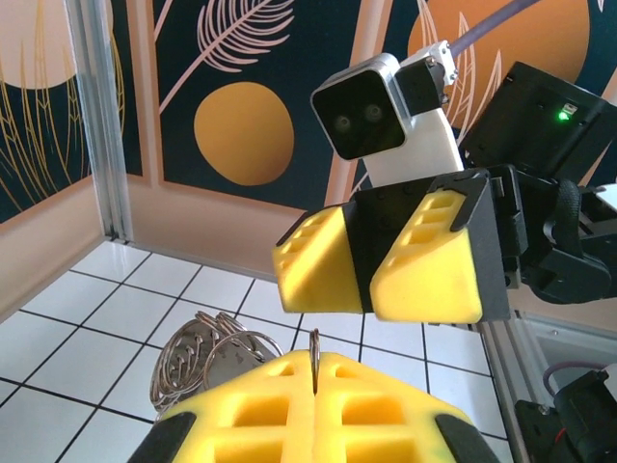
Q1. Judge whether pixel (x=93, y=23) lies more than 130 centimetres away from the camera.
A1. No.

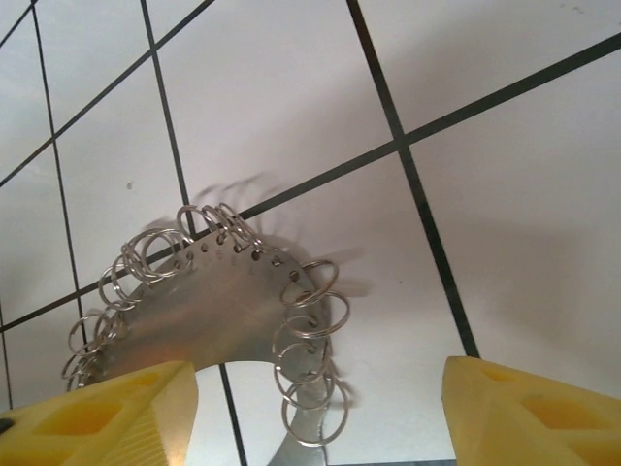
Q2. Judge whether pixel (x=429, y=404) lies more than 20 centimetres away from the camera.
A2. No.

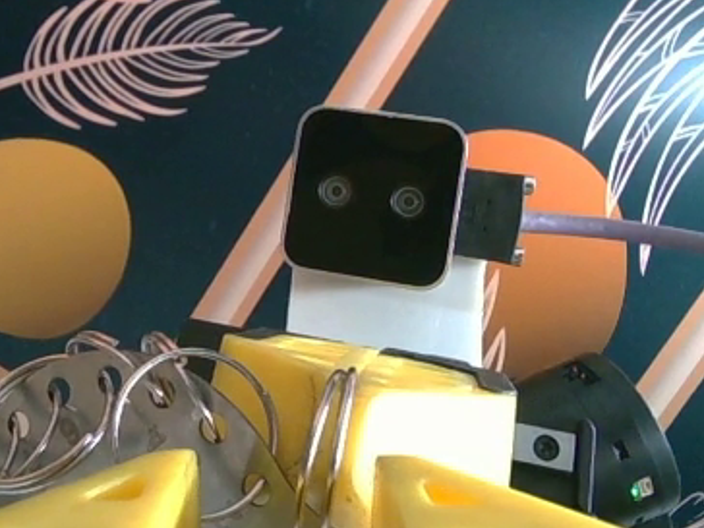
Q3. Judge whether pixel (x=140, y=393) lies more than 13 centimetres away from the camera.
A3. No.

